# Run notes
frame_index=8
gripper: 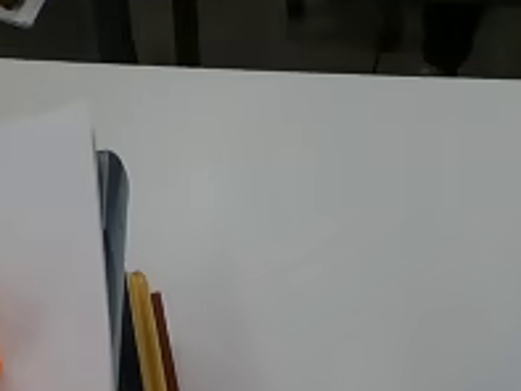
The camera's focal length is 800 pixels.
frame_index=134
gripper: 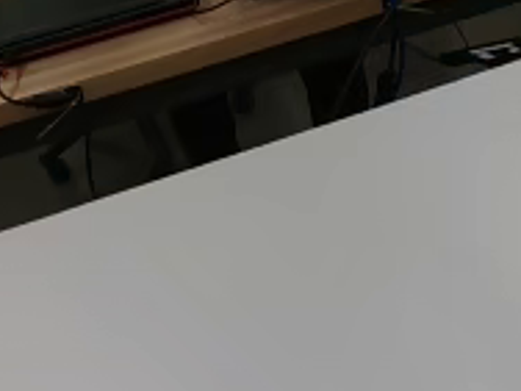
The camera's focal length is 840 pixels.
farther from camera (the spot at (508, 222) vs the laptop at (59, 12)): The laptop at (59, 12).
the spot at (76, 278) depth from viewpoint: 478 mm.
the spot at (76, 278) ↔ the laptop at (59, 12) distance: 733 mm.
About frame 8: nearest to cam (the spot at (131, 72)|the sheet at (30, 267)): The sheet at (30, 267).
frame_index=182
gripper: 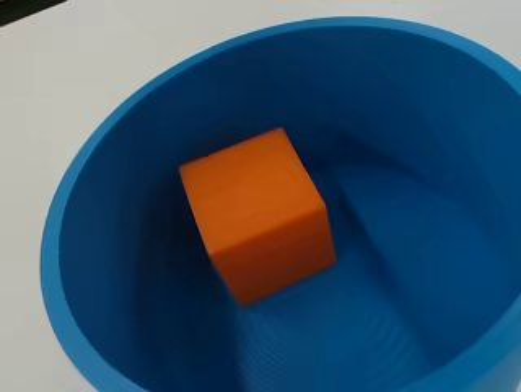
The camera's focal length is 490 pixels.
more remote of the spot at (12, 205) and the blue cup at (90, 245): The spot at (12, 205).
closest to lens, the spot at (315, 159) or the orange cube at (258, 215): The orange cube at (258, 215).
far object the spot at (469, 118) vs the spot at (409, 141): The spot at (409, 141).
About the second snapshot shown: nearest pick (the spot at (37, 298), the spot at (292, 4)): The spot at (37, 298).
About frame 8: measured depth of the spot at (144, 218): 599 mm.
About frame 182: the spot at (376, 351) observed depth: 215 mm.
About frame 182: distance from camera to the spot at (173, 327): 218 mm.
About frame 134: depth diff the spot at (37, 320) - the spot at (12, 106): -553 mm.
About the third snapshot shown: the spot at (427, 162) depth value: 228 mm.
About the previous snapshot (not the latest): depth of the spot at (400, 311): 403 mm.
